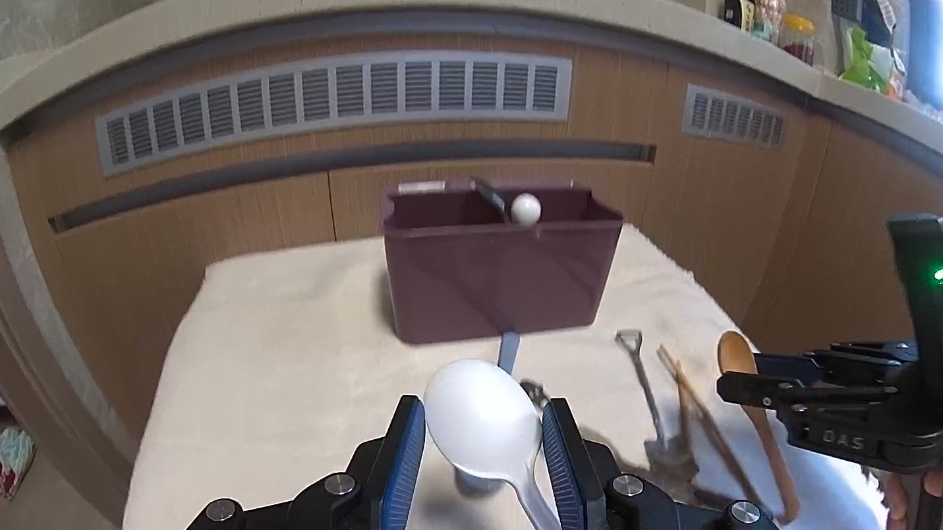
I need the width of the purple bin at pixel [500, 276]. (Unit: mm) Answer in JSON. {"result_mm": 176}
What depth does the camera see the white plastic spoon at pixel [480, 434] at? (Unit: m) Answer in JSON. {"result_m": 0.120}
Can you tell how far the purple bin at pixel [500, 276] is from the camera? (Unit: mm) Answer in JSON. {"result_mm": 300}
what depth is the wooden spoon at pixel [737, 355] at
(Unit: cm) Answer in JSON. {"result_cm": 21.7}
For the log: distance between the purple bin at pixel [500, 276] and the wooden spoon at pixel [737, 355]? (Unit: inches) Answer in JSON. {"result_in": 6.9}
